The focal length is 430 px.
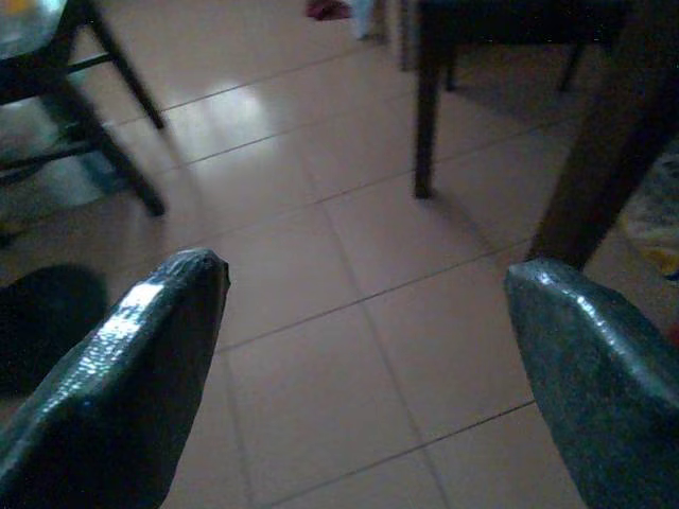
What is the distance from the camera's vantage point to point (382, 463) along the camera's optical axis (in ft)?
2.231

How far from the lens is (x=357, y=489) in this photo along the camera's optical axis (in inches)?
26.15

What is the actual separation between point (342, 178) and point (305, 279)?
279 mm

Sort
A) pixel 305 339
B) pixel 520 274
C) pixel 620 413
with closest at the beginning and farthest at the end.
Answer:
pixel 620 413 < pixel 520 274 < pixel 305 339

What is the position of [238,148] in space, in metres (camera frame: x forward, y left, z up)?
(1.145, 0.269, 0.259)

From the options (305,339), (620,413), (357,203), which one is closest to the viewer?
(620,413)

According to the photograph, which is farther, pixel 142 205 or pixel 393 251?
pixel 142 205

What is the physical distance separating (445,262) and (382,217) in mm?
171

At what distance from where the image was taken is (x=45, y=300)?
90.3 cm

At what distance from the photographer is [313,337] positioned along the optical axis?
823 mm

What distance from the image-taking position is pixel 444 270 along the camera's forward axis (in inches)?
33.91

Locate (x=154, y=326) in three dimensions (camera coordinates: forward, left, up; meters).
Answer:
(0.068, 0.029, -0.012)

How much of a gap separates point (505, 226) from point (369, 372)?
412 mm

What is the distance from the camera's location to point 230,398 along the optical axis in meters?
0.779

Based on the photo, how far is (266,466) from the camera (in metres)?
0.704

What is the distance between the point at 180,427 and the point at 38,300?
102.3cm

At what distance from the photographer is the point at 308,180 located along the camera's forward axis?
3.416 ft

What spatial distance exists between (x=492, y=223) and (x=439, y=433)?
43.7 centimetres

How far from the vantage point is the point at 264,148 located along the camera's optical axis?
1130mm

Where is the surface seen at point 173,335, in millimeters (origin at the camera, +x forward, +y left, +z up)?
(72, 28, -15)

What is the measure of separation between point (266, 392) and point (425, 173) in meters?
0.534

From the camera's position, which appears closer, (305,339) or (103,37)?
(305,339)
